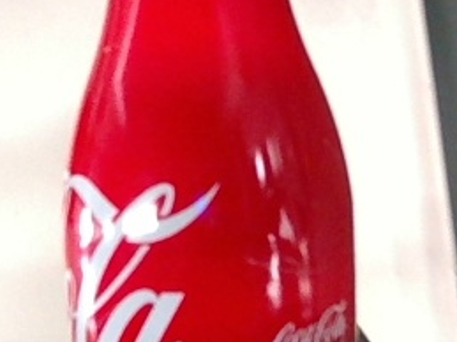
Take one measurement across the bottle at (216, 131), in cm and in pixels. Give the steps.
Physical span ≈ 4.4 cm
Opposite edges: (76, 137), (333, 127)
Span in pixels = sqrt((333 - 76)^2 + (137 - 127)^2) = 257 px
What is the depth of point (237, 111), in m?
0.108
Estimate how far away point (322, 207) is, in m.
0.114
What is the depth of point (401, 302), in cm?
27.3
